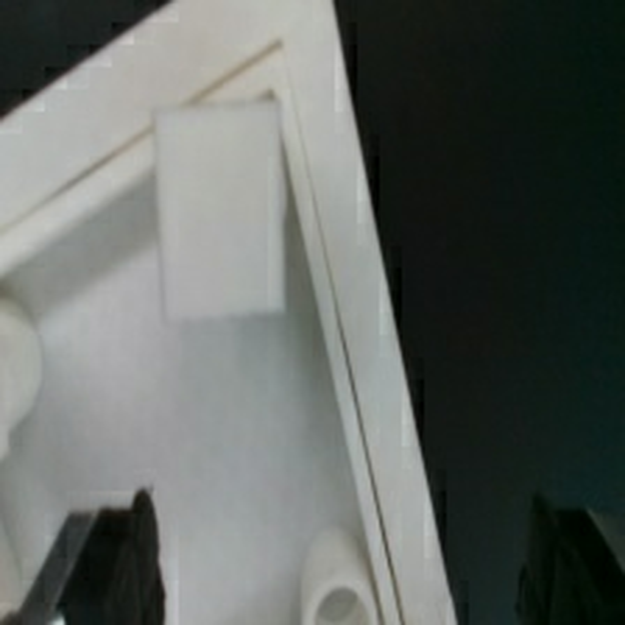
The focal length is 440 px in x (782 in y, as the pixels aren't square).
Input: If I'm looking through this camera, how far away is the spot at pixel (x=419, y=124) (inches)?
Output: 7.9 in
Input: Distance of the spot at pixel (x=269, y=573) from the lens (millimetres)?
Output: 214 mm
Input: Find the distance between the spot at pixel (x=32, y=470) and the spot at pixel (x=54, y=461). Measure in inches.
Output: 0.4 in
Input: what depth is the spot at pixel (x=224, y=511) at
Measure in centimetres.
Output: 20.9 cm
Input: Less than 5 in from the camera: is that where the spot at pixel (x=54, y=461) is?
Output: Nope
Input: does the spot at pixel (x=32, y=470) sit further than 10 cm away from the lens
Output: Yep
